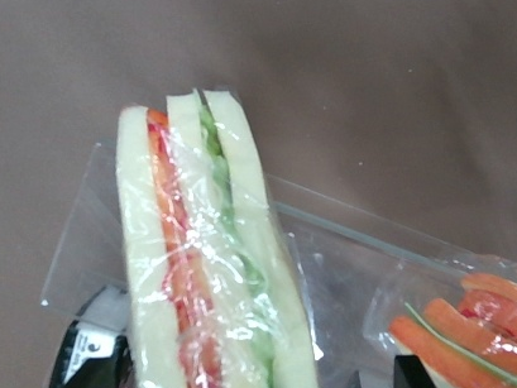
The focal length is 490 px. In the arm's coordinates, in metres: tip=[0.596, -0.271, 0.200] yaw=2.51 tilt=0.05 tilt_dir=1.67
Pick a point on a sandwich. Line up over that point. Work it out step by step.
Sandwich: at (214, 307)
Spot straight below the gripper: (258, 361)
Offset right in the image ≈ -0.011 m
Offset up in the image ≈ 0.024 m
Image right, in the arm's axes = (cos(yaw), sin(yaw)) = (cos(2.51), sin(2.51)) = (-0.807, 0.590)
Image up, in the arm's axes = (-sin(yaw), cos(yaw)) = (-0.590, -0.807)
Move = offset right × image right + offset up × image up = -0.011 × (-0.807, 0.590) + 0.024 × (-0.590, -0.807) = (-0.005, -0.026) m
Goal = tip + move = (0.596, -0.271) + (-0.005, -0.026) = (0.591, -0.297) m
Distance to move = √((-0.005)² + (-0.026)²) = 0.026 m
Lined up before moving (within 0.02 m)? 0.026 ≥ 0.02, so no
